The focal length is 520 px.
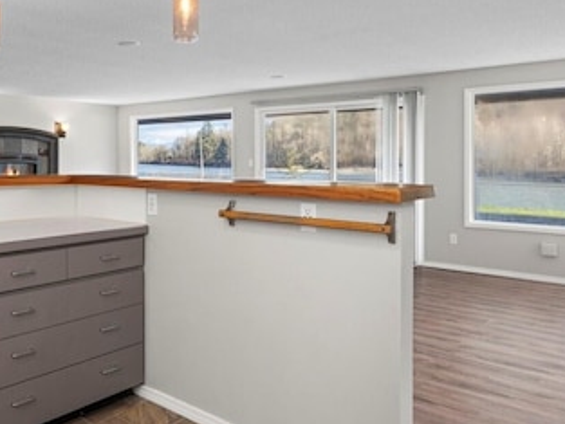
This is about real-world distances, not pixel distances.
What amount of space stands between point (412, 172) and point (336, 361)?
479 centimetres

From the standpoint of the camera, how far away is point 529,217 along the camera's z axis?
6271mm

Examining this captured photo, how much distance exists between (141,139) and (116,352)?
23.8 ft

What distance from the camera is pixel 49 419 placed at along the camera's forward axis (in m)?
2.29

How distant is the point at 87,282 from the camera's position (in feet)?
7.82

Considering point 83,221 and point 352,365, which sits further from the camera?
point 83,221

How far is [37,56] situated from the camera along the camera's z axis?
15.8 feet

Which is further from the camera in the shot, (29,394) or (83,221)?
(83,221)

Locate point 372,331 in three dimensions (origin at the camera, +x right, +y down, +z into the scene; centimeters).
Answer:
(31, 43, 207)

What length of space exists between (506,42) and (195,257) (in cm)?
373

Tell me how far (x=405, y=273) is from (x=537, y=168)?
4769 mm

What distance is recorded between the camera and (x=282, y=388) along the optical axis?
91.2 inches

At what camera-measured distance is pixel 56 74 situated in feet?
19.2

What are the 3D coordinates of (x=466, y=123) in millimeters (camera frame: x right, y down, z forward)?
(2029, -1044, 6320)

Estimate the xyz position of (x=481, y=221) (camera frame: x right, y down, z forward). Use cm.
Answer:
(219, 6, 648)

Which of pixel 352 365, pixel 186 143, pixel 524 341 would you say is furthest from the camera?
pixel 186 143

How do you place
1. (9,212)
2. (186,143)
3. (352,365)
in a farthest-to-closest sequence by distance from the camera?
(186,143), (9,212), (352,365)

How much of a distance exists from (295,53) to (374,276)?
351cm

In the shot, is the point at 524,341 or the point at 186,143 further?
the point at 186,143

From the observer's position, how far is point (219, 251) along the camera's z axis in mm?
2441

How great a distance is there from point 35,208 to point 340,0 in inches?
93.8

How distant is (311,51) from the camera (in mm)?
4983

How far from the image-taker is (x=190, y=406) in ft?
8.52
